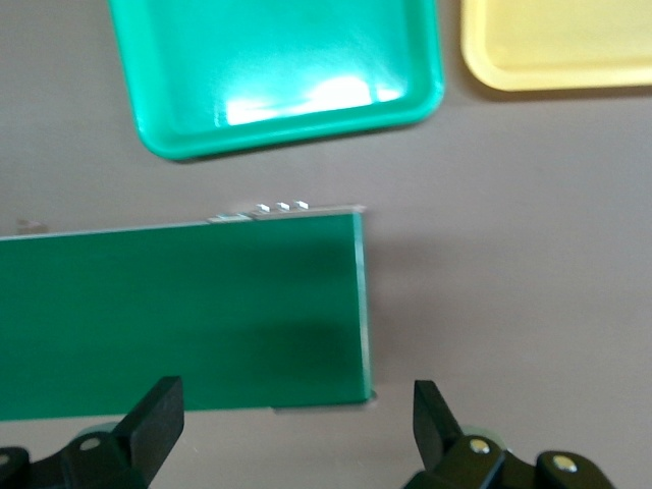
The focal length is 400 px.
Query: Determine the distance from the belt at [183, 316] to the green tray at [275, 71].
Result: approx 21.6 centimeters
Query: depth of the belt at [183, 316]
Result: The belt at [183, 316] sits about 30.0 centimeters away.
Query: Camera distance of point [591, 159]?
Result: The camera is 34.0 centimeters from point [591, 159].
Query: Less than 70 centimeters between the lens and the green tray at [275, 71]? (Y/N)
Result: Y
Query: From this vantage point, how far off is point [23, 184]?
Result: Roughly 36.0 centimeters from the viewpoint.
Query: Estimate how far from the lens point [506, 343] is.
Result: Looks like 37.1 centimeters.
